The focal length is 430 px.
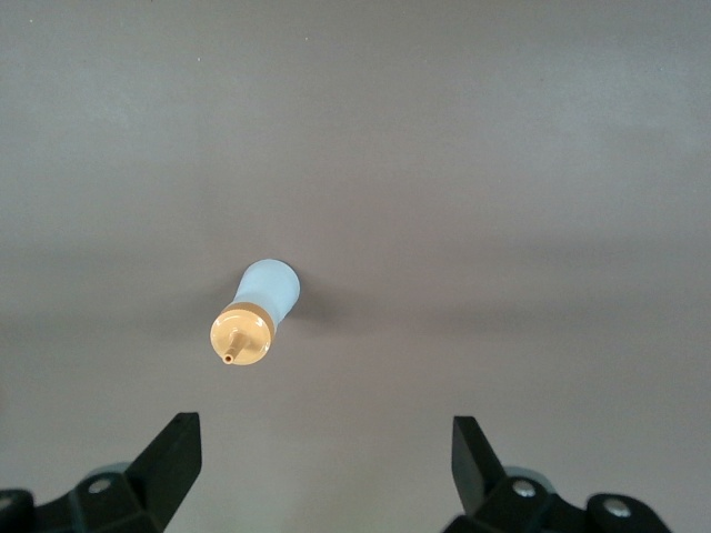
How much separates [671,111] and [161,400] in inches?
27.94

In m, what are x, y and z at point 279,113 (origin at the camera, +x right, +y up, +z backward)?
(-0.087, 0.171, -0.475)

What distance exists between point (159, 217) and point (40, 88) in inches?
7.15

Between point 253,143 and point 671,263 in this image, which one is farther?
point 671,263

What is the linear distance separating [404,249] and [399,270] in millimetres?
27

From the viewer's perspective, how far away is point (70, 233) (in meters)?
0.505

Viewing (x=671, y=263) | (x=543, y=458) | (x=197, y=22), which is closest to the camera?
(x=197, y=22)

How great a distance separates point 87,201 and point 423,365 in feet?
1.483

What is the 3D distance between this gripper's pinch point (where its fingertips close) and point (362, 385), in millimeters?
406

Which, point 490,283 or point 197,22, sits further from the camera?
point 490,283

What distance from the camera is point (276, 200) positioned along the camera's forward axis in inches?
19.62

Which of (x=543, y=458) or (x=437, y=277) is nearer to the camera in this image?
(x=437, y=277)

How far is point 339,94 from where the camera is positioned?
1.546 ft

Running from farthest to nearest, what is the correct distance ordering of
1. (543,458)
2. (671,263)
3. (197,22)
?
(543,458)
(671,263)
(197,22)

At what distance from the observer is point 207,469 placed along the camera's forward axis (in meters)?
0.587

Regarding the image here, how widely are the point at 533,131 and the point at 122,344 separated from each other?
559 millimetres

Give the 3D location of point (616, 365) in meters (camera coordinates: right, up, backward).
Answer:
(0.337, -0.128, -0.557)

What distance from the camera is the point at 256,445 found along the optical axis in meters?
0.579

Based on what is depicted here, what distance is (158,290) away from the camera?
0.523 m

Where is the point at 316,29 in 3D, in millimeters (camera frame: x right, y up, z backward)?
(-45, 255, -455)

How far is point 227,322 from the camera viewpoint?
369 millimetres

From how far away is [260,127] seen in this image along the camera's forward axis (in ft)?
1.569

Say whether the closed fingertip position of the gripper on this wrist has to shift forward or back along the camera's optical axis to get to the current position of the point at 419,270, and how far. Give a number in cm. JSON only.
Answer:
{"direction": "forward", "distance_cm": 35.8}

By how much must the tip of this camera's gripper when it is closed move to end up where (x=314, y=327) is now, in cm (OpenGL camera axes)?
(-4.3, -1.4, -37.4)

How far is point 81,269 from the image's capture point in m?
0.515

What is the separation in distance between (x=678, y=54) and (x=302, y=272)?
19.04 inches

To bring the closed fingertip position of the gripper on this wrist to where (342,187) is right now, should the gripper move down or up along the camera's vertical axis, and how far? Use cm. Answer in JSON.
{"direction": "up", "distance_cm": 15.3}
